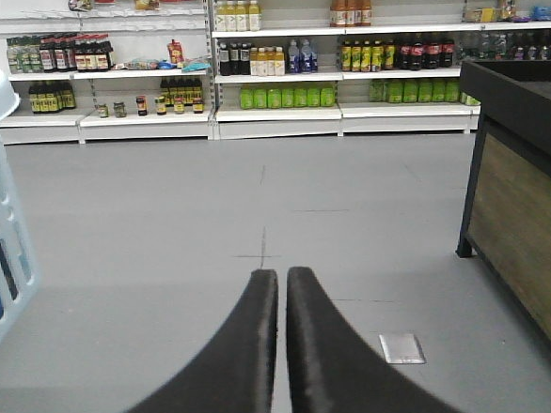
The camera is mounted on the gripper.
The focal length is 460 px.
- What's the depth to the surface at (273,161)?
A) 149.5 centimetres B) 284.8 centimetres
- B
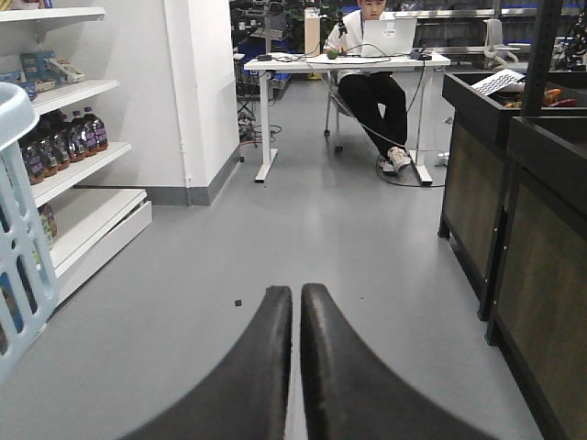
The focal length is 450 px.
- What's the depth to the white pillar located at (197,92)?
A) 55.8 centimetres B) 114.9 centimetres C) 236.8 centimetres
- C
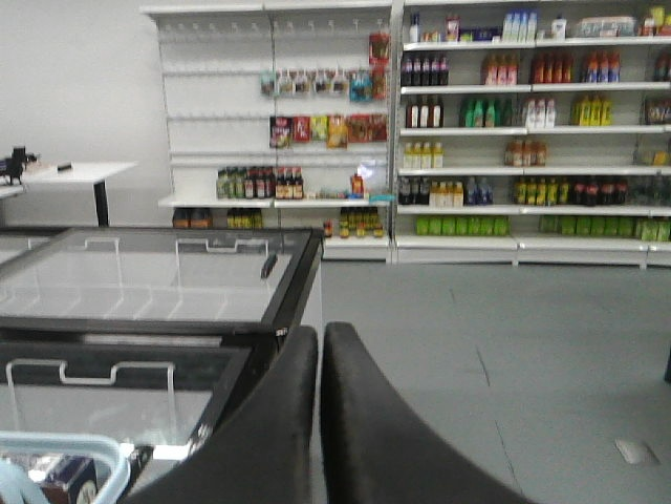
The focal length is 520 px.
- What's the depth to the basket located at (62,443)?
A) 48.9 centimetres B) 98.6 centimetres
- A
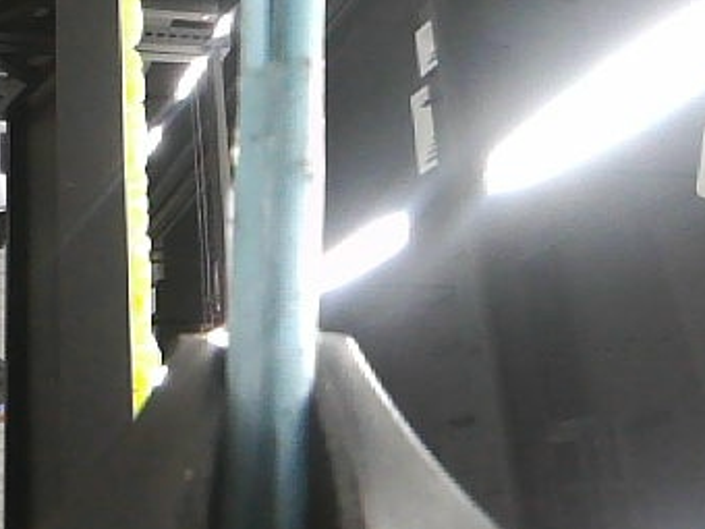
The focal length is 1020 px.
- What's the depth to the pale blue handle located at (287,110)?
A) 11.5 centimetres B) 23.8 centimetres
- A
